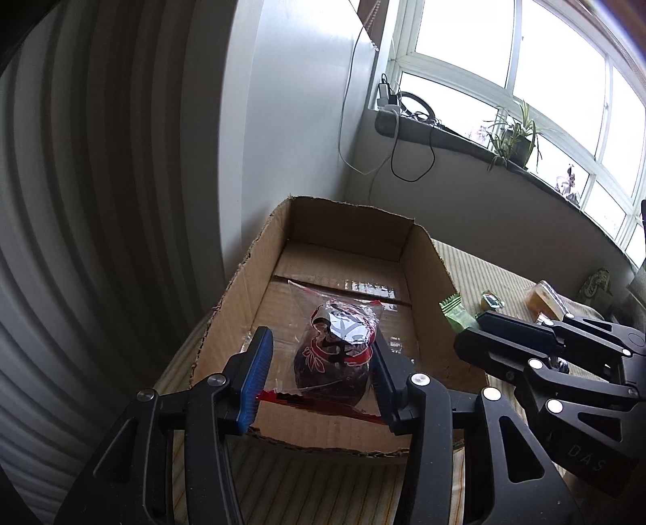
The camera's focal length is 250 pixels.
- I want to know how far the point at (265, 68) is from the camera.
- ~15.9 cm.
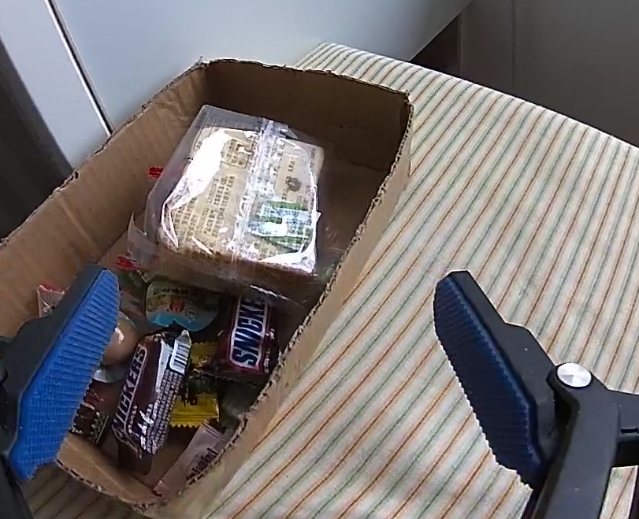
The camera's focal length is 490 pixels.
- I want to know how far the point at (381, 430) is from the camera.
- ~22.4 cm.
